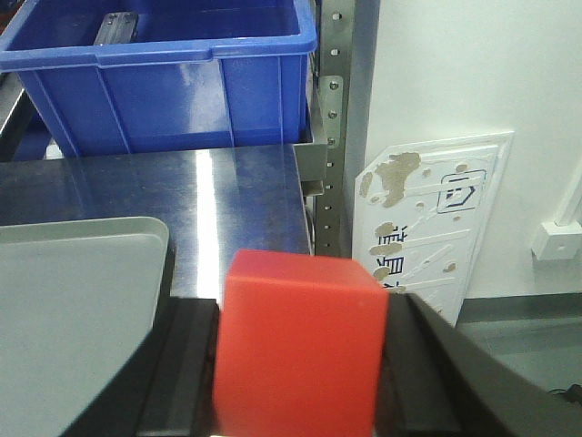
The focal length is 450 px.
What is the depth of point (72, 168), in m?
0.56
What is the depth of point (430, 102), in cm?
81.8
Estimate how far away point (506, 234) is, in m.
1.08
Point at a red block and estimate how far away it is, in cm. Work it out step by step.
Position in the image: (304, 318)
Opposite edges: (218, 341), (380, 356)
Size in the image = sqrt((380 - 218)**2 + (356 - 341)**2) = 163 px
True size ~ 3.1 cm
Depth = focal length * true size / size in the image = 450 * 3.1 / 163 = 8.6 cm
